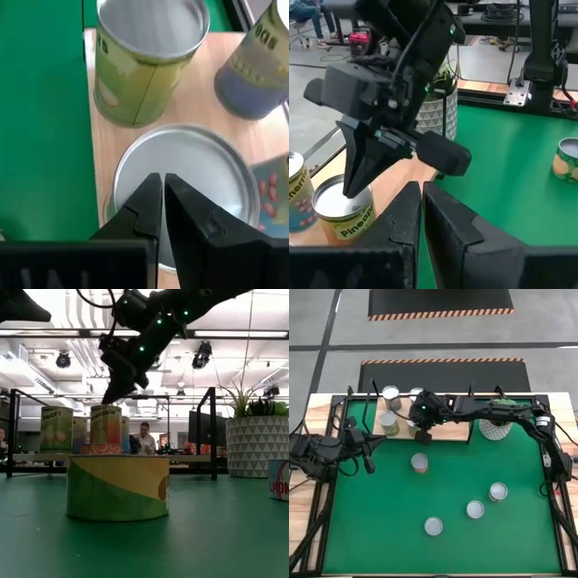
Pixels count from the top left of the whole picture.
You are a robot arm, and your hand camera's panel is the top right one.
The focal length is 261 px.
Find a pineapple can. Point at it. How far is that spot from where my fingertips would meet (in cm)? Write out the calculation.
Where the fingertips would meet: at (421, 192), depth ≈ 11.0 cm
Pineapple can: at (342, 210), depth ≈ 27.3 cm
Ahead = object depth - fingertip depth = 27.3 - 11.0 = 16.3 cm
Right of the fingertips ≈ -6.8 cm
Down from the fingertips ≈ 4.8 cm
Distance = √(ahead² + right² + down²) = √(16.3² + (-6.8)² + 4.8²) = 18.3 cm
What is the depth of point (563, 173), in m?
0.463
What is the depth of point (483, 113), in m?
0.690
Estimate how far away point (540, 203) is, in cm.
43.4
